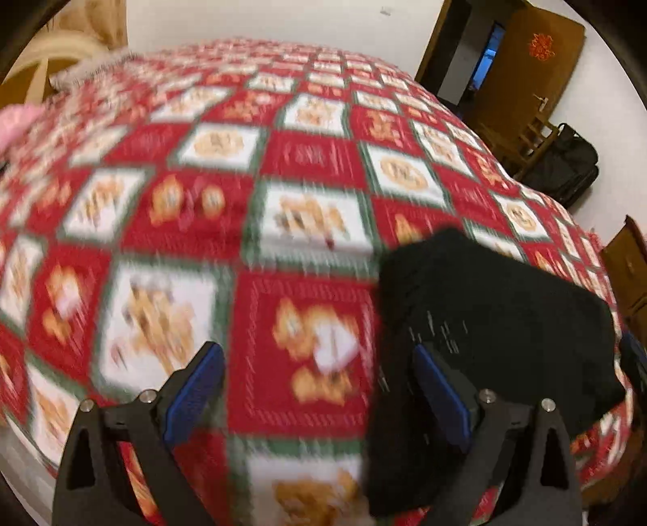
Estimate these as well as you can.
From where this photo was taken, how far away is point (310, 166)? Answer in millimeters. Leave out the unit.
212

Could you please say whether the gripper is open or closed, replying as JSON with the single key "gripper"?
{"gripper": "open"}

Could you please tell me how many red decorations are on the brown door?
Just one

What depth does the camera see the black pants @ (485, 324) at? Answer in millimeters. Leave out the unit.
115

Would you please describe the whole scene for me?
This is a bedroom, with a bed covered by a red, white and green patchwork-style bedspread printed with teddy bears. A folded black piece of fabric lies on the bed near the gripper. In the background there are white walls, a brown door standing open, and a black bag by a wooden chair.

